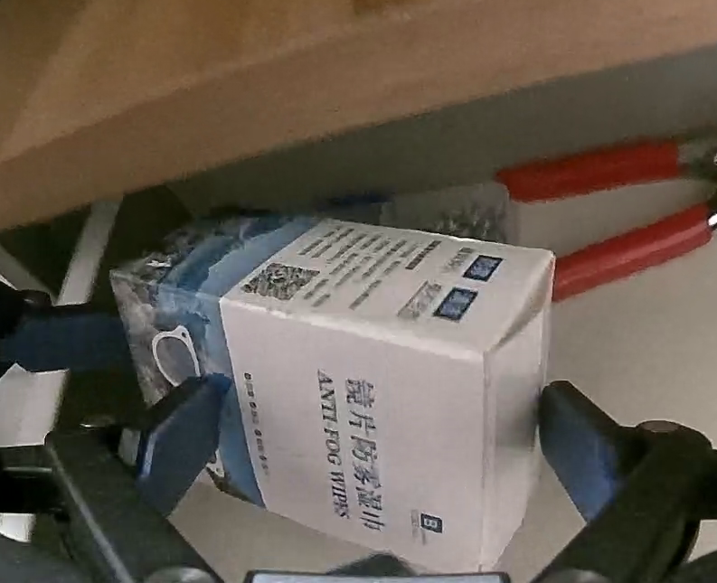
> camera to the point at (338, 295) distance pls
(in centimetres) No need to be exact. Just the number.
13
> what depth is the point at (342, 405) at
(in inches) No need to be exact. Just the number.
5
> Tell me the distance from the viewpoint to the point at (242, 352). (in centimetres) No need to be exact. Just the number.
14
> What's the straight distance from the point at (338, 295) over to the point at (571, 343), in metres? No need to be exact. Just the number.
0.13
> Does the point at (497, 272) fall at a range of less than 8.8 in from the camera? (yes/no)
yes
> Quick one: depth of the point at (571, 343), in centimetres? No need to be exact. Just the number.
23
